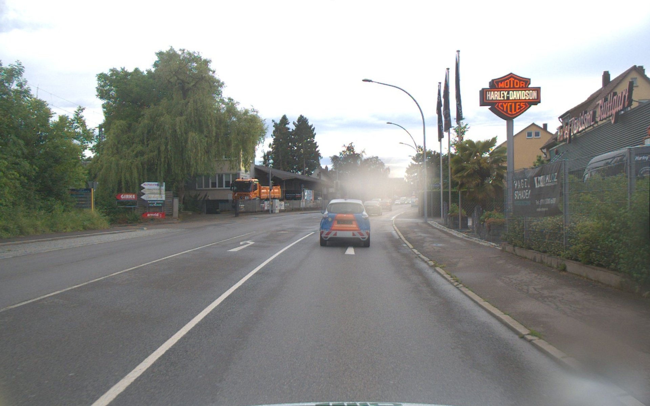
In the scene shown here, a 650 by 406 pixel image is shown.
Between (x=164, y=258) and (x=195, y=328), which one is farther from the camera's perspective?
(x=164, y=258)

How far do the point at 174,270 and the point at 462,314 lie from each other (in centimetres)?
623

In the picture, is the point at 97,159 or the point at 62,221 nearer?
the point at 62,221

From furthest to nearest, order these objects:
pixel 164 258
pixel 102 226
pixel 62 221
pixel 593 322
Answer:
pixel 102 226 > pixel 62 221 > pixel 164 258 > pixel 593 322

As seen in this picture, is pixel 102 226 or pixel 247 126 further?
pixel 247 126

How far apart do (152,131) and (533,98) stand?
3566 centimetres

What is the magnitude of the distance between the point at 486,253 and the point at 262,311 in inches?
330

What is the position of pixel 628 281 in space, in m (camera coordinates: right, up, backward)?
(4.62, -1.21, -8.48)

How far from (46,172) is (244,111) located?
77.6ft

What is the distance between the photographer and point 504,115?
59.4 ft

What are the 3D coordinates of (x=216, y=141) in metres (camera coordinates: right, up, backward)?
(-10.11, 4.90, -48.46)

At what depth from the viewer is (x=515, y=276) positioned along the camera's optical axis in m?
10.2

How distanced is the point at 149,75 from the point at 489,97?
40925 mm

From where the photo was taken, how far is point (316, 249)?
16.4 m

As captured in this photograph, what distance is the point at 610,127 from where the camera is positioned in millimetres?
23121

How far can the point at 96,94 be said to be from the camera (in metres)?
49.7

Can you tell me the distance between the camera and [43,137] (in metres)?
28.1

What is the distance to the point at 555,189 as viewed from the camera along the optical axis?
11533mm

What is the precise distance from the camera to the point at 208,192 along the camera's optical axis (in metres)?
63.9

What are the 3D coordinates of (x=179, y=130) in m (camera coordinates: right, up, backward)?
(-12.09, 5.30, -43.85)

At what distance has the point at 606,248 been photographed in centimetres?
935

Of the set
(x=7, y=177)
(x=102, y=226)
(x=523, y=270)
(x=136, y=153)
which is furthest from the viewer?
(x=136, y=153)

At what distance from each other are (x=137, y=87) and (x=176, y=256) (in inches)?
1451
